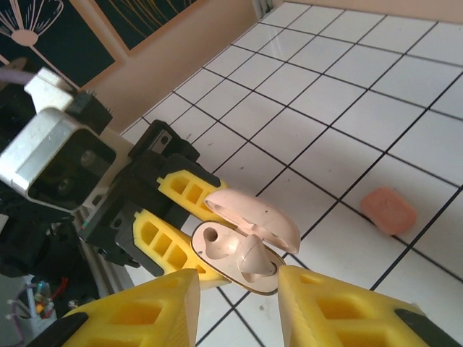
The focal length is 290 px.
### Sweeping a sheet leftward across the whole view, which ends up covered last: the tile at <333, 163> or the earbud at <253, 260>?
the earbud

### Swinging the camera to the right, is the tile at <333, 163> lost from view earlier or later than the middle of the current shot?
later

### If a sensor reports each object's distance from the lens in meters, which reading would be higher, the tile at <333, 163> or the earbud at <253, 260>?
the tile

